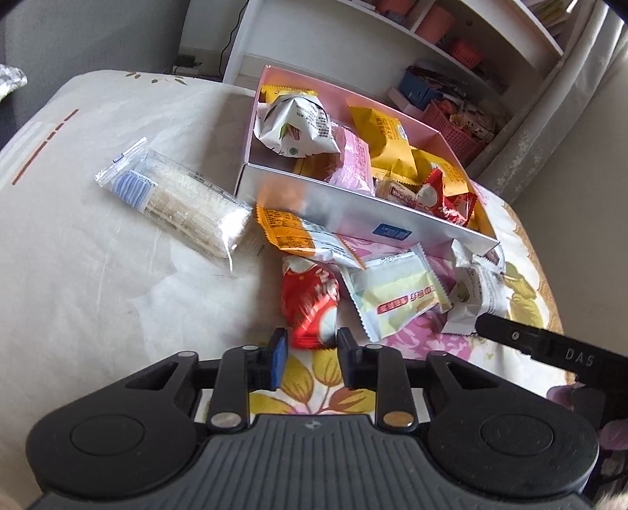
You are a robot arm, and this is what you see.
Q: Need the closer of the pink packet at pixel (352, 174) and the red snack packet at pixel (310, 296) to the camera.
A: the red snack packet
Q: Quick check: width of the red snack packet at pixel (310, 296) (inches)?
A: about 1.3 inches
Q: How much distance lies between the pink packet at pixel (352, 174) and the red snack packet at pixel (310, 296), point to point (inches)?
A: about 4.6 inches
